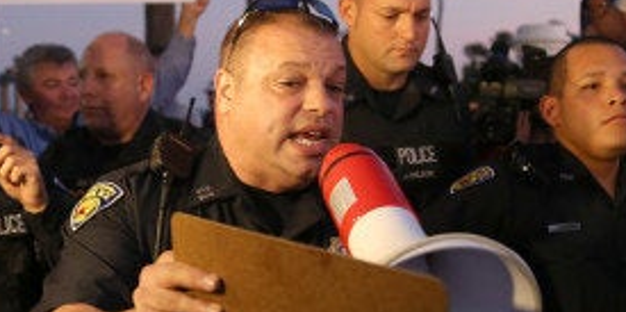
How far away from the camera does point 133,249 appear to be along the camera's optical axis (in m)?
2.43

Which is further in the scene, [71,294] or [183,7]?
[183,7]

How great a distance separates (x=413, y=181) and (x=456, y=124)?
18.8 inches

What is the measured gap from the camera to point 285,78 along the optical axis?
234 cm

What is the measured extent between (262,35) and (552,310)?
1.79 metres

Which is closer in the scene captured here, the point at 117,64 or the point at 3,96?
the point at 117,64

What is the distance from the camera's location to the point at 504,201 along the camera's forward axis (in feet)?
11.3

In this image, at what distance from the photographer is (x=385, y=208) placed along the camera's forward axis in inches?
68.9

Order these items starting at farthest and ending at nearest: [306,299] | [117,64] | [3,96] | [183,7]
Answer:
[3,96] → [183,7] → [117,64] → [306,299]

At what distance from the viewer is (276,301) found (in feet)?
5.14

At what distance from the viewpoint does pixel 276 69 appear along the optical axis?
92.4 inches

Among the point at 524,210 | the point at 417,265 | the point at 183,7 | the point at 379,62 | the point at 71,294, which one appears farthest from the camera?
the point at 183,7

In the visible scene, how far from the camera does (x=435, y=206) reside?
139 inches

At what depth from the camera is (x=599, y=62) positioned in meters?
3.77

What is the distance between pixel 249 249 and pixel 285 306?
0.12 meters

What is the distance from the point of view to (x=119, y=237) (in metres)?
2.41

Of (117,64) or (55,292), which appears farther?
(117,64)

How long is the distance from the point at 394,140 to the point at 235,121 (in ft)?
5.47

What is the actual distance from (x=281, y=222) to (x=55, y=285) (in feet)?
2.19

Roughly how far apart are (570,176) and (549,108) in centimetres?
45

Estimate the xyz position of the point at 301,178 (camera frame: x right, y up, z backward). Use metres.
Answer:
(-0.03, -0.06, -2.44)

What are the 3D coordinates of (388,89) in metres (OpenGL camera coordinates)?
(0.37, 0.33, -4.17)

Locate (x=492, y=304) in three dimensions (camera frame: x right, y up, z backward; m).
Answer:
(0.38, -0.31, -1.83)
